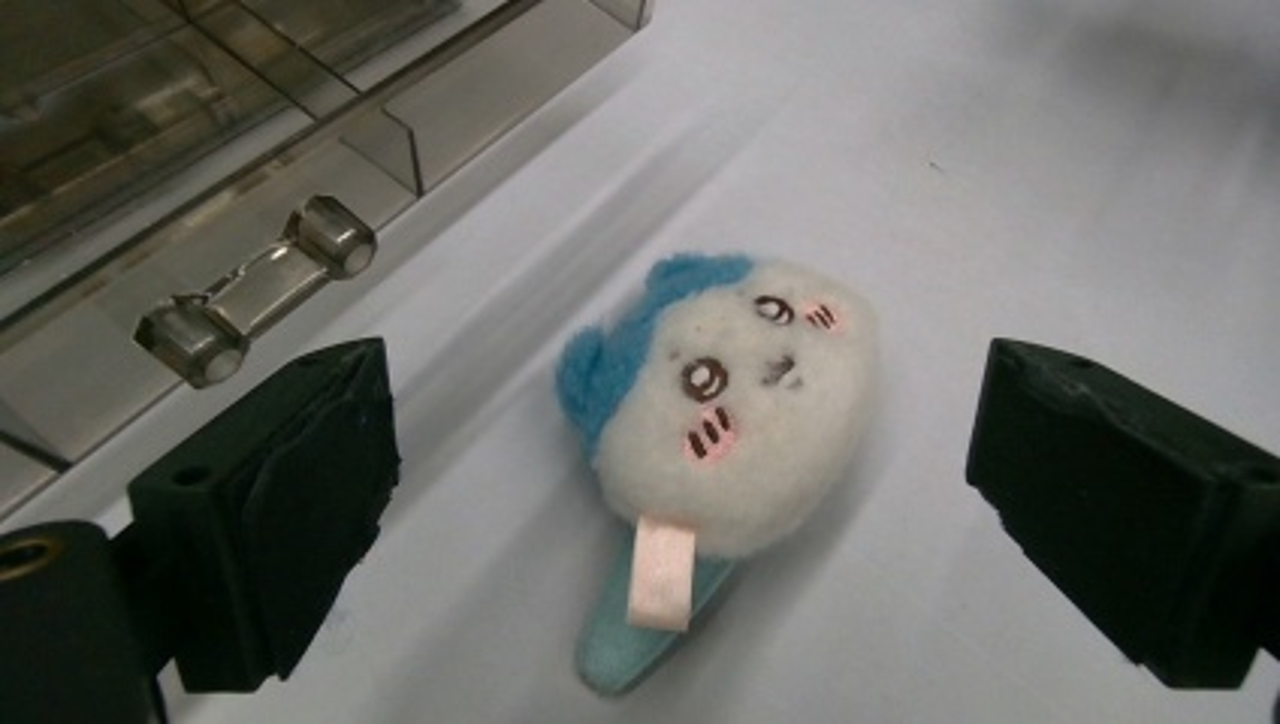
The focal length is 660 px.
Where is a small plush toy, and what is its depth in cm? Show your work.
Location: (713, 393)
Edges: (575, 340), (774, 542)
Apparent span = √((774 − 575)² + (542 − 340)²) = 284 px
Real span ≈ 5.2 cm
Depth = focal length × real span / apparent span = 660 × 5.2 / 284 = 12.1 cm
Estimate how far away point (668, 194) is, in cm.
17.8
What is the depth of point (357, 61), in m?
0.184
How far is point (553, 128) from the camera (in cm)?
18.4
